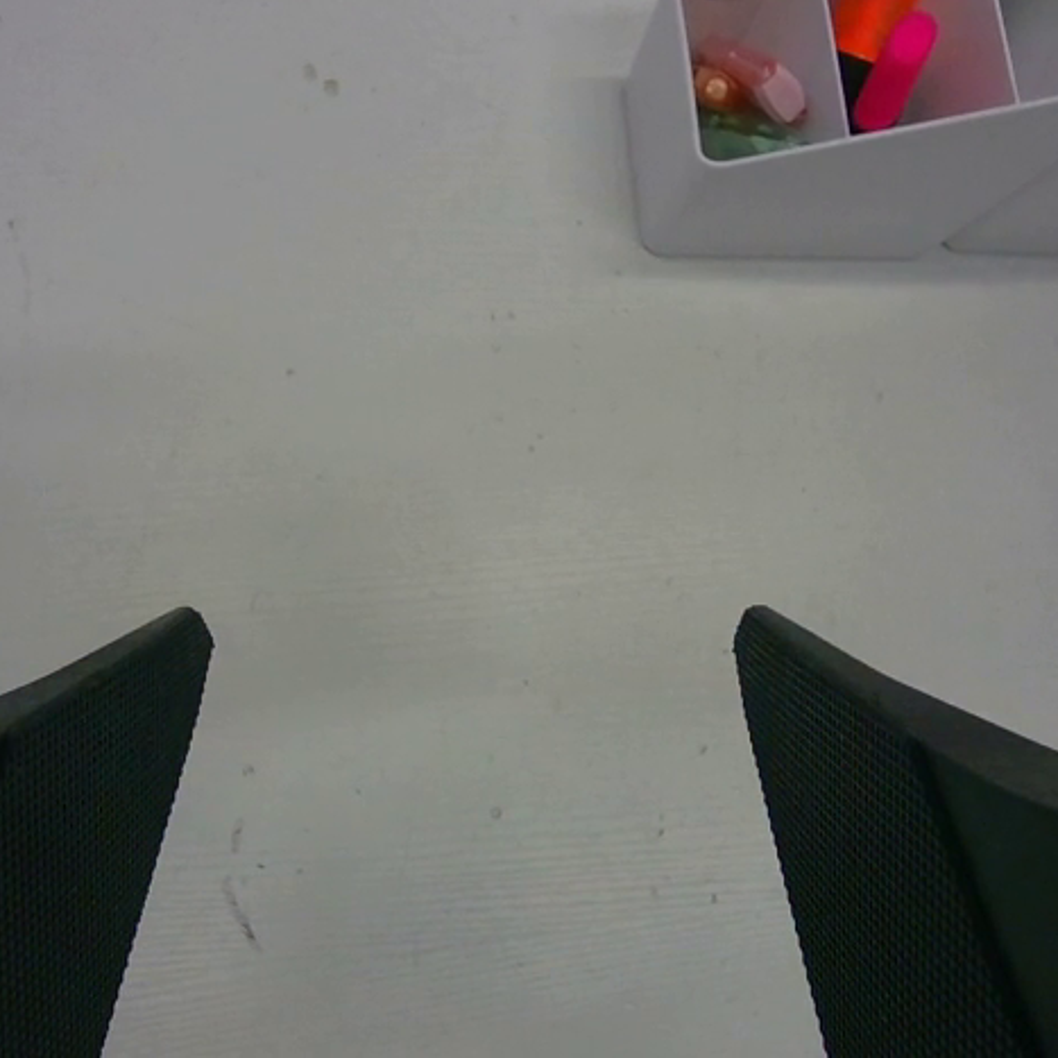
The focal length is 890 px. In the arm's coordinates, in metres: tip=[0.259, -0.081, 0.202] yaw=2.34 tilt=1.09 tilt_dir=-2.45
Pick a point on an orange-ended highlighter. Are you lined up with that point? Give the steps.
Orange-ended highlighter: pixel (855, 32)
Where the gripper would land if it went straight down: (406, 708)
Offset right in the picture ≈ 0.167 m
Offset up in the picture ≈ 0.260 m
Picture right, in the arm's axes = (cos(yaw), sin(yaw)) = (cos(2.34), sin(2.34)) = (-0.696, 0.718)
Picture up, in the arm's axes = (-sin(yaw), cos(yaw)) = (-0.718, -0.696)
Move = offset right × picture right + offset up × picture up = 0.167 × (-0.696, 0.718) + 0.260 × (-0.718, -0.696) = (-0.303, -0.061) m
Goal = tip + move = (0.259, -0.081) + (-0.303, -0.061) = (-0.044, -0.142) m
Length of the move = √((-0.303)² + (-0.061)²) = 0.309 m
Lined up (within 0.02 m)? 0.309 ≥ 0.02, so no
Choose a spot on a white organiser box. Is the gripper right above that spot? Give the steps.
White organiser box: pixel (907, 180)
Where the gripper would land if it went straight down: (406, 708)
Offset right in the picture ≈ 0.182 m
Offset up in the picture ≈ 0.197 m
Picture right, in the arm's axes = (cos(yaw), sin(yaw)) = (cos(2.34), sin(2.34)) = (-0.696, 0.718)
Picture up, in the arm's axes = (-sin(yaw), cos(yaw)) = (-0.718, -0.696)
Move = offset right × picture right + offset up × picture up = 0.182 × (-0.696, 0.718) + 0.197 × (-0.718, -0.696) = (-0.268, -0.006) m
Goal = tip + move = (0.259, -0.081) + (-0.268, -0.006) = (-0.009, -0.087) m
Length of the move = √((-0.268)² + (-0.006)²) = 0.268 m
Lined up (within 0.02 m)? 0.268 ≥ 0.02, so no
